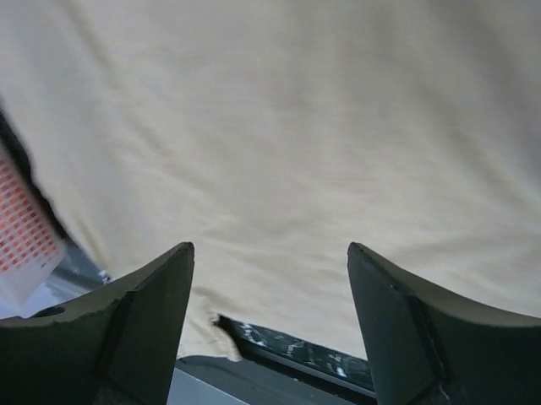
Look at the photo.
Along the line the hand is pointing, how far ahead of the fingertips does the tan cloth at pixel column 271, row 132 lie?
10.6 cm
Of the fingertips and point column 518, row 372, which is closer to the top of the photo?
the fingertips
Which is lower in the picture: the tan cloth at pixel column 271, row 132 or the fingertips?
the fingertips
